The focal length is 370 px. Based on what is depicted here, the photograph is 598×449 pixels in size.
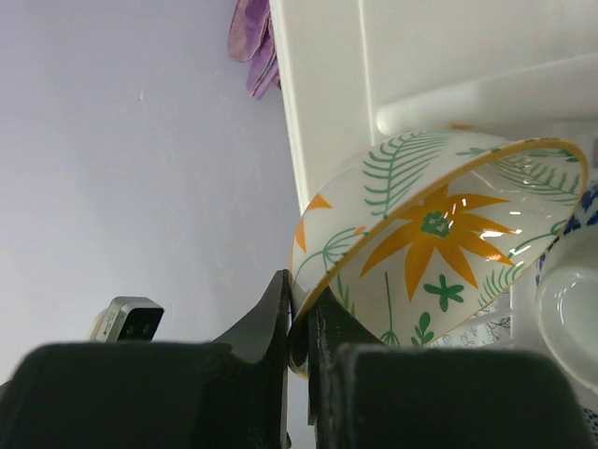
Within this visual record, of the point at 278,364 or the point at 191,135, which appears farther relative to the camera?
the point at 191,135

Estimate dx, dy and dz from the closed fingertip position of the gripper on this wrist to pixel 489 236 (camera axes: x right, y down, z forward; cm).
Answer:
(8.8, -1.5, 2.0)

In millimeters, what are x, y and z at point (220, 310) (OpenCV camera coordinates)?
(-155, 153, 692)

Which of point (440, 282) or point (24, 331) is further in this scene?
point (24, 331)

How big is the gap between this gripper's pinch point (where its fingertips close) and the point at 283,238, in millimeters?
544

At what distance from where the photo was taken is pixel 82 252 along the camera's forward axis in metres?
0.605

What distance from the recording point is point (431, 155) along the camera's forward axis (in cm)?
11.2

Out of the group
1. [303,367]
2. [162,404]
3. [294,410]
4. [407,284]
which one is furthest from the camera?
[294,410]

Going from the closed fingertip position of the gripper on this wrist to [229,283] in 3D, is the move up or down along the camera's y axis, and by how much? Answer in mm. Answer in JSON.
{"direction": "down", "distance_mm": 84}

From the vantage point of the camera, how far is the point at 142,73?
0.569m

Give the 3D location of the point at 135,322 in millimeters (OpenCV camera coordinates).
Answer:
(-142, 79, 310)

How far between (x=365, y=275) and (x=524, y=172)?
79mm

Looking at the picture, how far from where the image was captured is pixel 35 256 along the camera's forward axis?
23.10 inches

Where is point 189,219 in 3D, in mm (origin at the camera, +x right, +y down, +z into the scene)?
(-197, -17, 639)

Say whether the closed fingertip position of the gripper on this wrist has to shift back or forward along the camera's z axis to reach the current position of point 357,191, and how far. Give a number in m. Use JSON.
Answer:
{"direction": "back", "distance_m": 0.033}

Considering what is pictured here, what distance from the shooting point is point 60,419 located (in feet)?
0.098

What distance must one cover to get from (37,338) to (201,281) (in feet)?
0.942

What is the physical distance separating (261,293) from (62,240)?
0.349 meters

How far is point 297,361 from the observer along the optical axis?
0.120 m

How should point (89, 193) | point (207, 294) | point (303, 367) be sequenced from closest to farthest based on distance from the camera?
point (303, 367), point (89, 193), point (207, 294)

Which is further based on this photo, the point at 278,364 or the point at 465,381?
the point at 278,364

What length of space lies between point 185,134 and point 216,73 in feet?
0.366

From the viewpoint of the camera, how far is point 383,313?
0.569 ft

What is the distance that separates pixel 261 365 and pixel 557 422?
0.044m

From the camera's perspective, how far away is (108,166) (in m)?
0.585

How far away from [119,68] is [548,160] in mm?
605

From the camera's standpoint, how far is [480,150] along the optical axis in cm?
10.5
